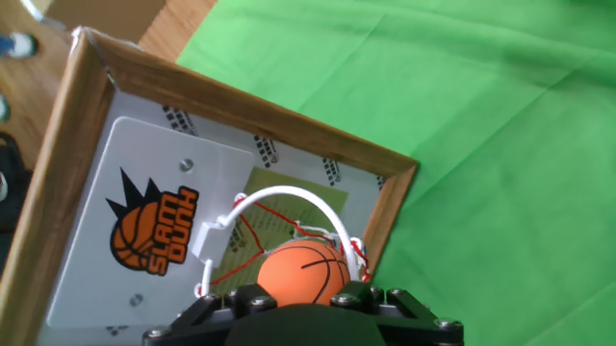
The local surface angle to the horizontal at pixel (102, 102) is 68°.
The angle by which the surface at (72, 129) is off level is 66°.
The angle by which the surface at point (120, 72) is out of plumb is 29°.
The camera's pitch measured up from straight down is 23°.
